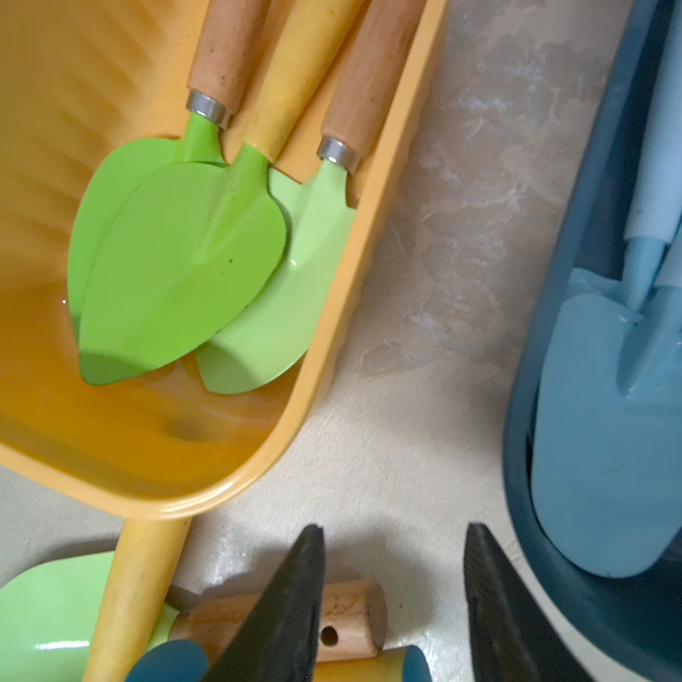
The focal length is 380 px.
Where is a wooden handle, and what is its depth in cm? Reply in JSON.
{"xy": [151, 541], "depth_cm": 15.0}
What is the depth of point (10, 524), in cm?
18.6
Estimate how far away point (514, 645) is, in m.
0.064
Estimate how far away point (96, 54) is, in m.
0.169
